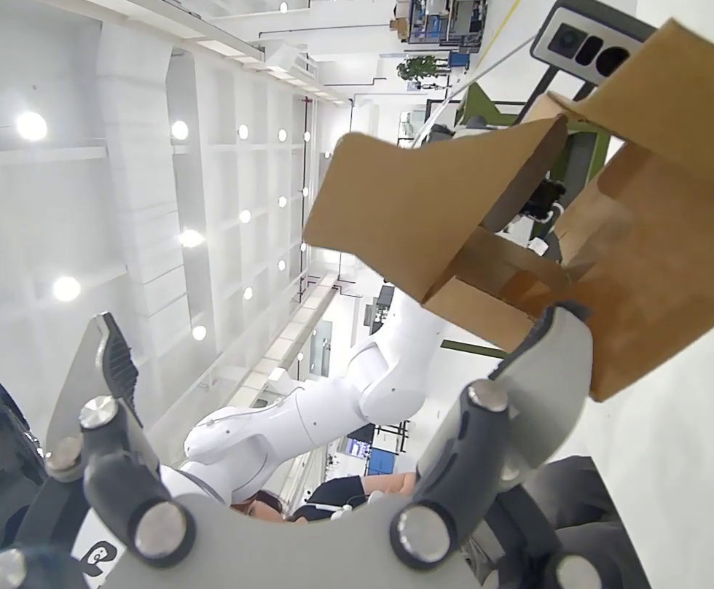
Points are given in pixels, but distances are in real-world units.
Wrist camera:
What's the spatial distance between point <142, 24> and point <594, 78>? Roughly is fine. 5.2 m
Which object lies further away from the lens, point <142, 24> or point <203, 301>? point <203, 301>
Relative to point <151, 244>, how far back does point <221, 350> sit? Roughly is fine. 1.2 m
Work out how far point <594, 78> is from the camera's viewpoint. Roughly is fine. 0.2 m
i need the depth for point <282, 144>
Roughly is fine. 6.1 m
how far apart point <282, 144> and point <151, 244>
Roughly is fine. 3.1 m
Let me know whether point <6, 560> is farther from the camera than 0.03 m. yes
